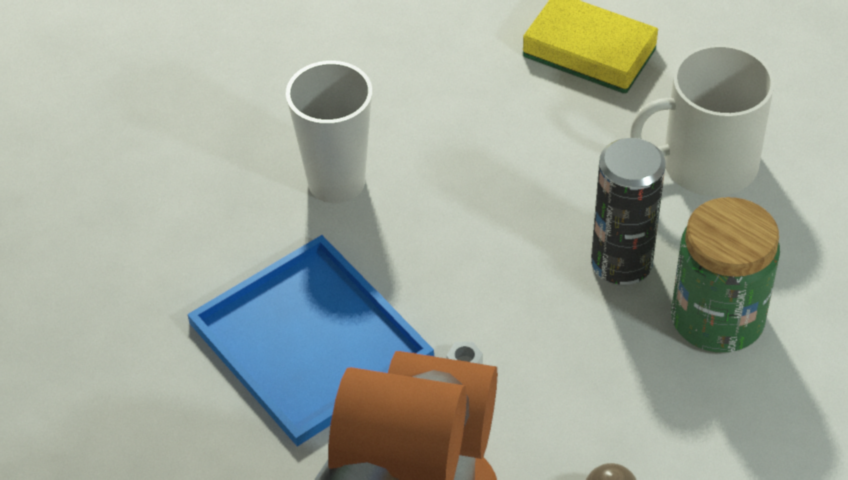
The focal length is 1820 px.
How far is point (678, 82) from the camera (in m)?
1.580
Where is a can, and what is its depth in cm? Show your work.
Location: (627, 210)
Edge pixels: (595, 208), (658, 214)
Apparent size = √((658 - 595)² + (214 - 208)²) = 63 px
Real size ≈ 5.1 cm
Depth = focal length · real size / apparent size = 1820 · 5.1 / 63 = 147.3 cm
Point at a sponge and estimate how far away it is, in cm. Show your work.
Location: (590, 43)
Edge pixels: (533, 21), (646, 62)
Apparent size = √((646 - 533)² + (62 - 21)²) = 120 px
Real size ≈ 11.3 cm
Depth = focal length · real size / apparent size = 1820 · 11.3 / 120 = 171.4 cm
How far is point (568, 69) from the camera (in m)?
1.698
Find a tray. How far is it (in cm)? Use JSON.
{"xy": [303, 334], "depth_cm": 151.0}
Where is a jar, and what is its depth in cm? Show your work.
Location: (725, 274)
Edge pixels: (709, 350), (740, 198)
Apparent size = √((740 - 709)² + (350 - 198)²) = 155 px
Real size ≈ 12.9 cm
Depth = focal length · real size / apparent size = 1820 · 12.9 / 155 = 151.5 cm
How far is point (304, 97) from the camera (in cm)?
156.7
